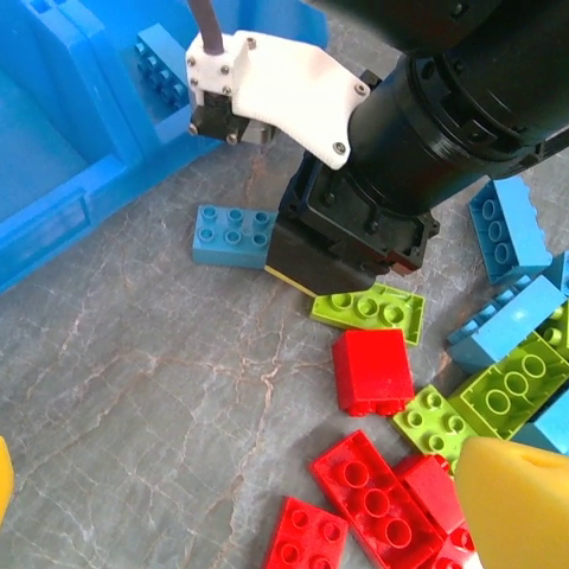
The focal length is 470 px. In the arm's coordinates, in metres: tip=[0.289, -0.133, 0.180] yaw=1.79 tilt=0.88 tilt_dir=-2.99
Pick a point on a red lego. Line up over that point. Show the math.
Red lego: at (372, 372)
Going straight down, the gripper lands at: (213, 481)
Error right in the image ≈ 0.082 m
Error up in the image ≈ 0.051 m
Image right, in the arm's axes = (cos(yaw), sin(yaw)) = (cos(1.79), sin(1.79)) = (-0.217, 0.976)
Image up, in the arm's axes = (-sin(yaw), cos(yaw)) = (-0.976, -0.217)
Move = error right * image right + error up * image up = 0.082 * (-0.217, 0.976) + 0.051 * (-0.976, -0.217) = (-0.068, 0.069) m
New position = tip + move = (0.289, -0.133) + (-0.068, 0.069) = (0.221, -0.064) m
Length of the move = sqrt((-0.068)^2 + 0.069^2) = 0.097 m
Lined up to begin with (within 0.02 m)? 0.097 >= 0.02, so no
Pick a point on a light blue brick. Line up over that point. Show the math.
Light blue brick: at (518, 308)
Going straight down, the gripper lands at: (213, 481)
Error right in the image ≈ 0.171 m
Error up in the image ≈ 0.087 m
Image right, in the arm's axes = (cos(yaw), sin(yaw)) = (cos(1.79), sin(1.79)) = (-0.217, 0.976)
Image up, in the arm's axes = (-sin(yaw), cos(yaw)) = (-0.976, -0.217)
Move = error right * image right + error up * image up = 0.171 * (-0.217, 0.976) + 0.087 * (-0.976, -0.217) = (-0.122, 0.148) m
New position = tip + move = (0.289, -0.133) + (-0.122, 0.148) = (0.167, 0.015) m
Length of the move = sqrt((-0.122)^2 + 0.148^2) = 0.192 m
Lined up to begin with (within 0.02 m)? 0.192 >= 0.02, so no
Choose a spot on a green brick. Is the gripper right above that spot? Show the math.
Green brick: at (499, 397)
Going straight down, the gripper lands at: (213, 481)
Error right in the image ≈ 0.156 m
Error up in the image ≈ 0.040 m
Image right, in the arm's axes = (cos(yaw), sin(yaw)) = (cos(1.79), sin(1.79)) = (-0.217, 0.976)
Image up, in the arm's axes = (-sin(yaw), cos(yaw)) = (-0.976, -0.217)
Move = error right * image right + error up * image up = 0.156 * (-0.217, 0.976) + 0.040 * (-0.976, -0.217) = (-0.073, 0.144) m
New position = tip + move = (0.289, -0.133) + (-0.073, 0.144) = (0.216, 0.011) m
Length of the move = sqrt((-0.073)^2 + 0.144^2) = 0.161 m
Lined up (within 0.02 m)? 0.161 >= 0.02, so no
